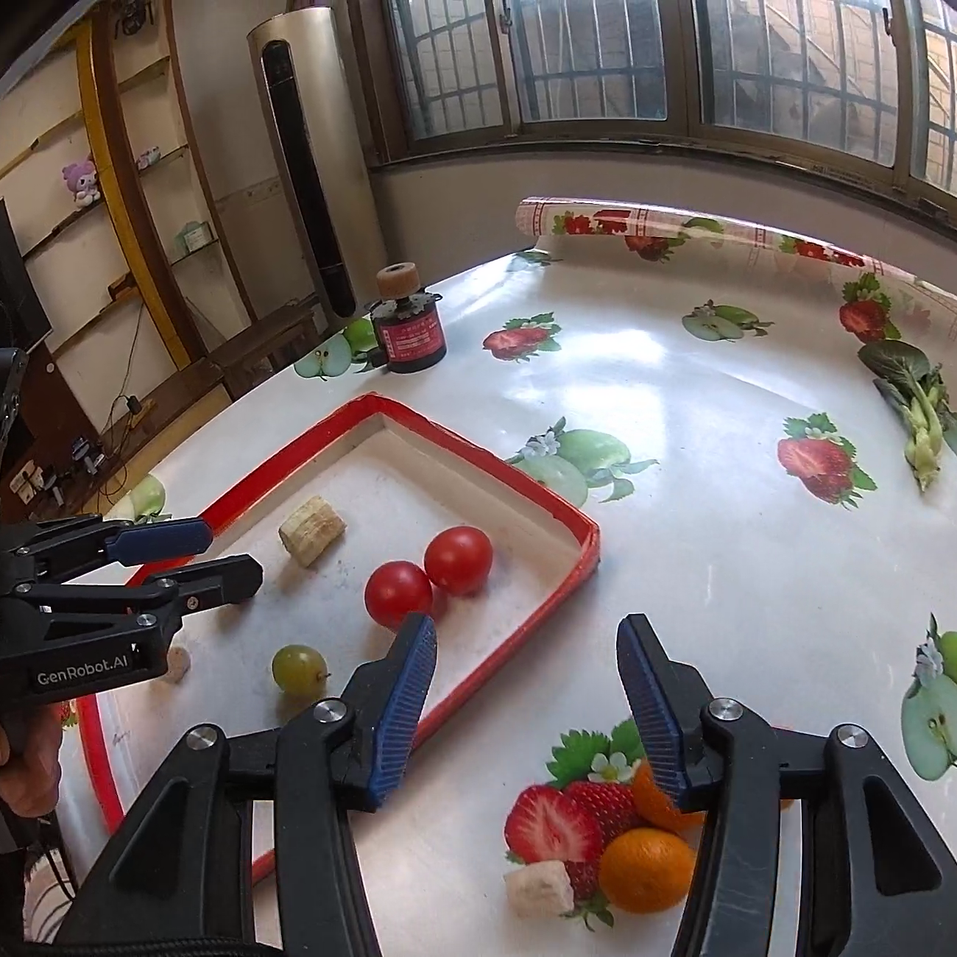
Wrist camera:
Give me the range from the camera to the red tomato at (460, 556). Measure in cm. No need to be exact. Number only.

20

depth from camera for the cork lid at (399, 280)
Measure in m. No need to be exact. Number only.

0.31

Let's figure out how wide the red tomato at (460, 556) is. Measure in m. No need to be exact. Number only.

0.03

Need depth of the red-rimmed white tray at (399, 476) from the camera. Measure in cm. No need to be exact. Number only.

28

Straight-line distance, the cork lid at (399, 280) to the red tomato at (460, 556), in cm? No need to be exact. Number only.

24

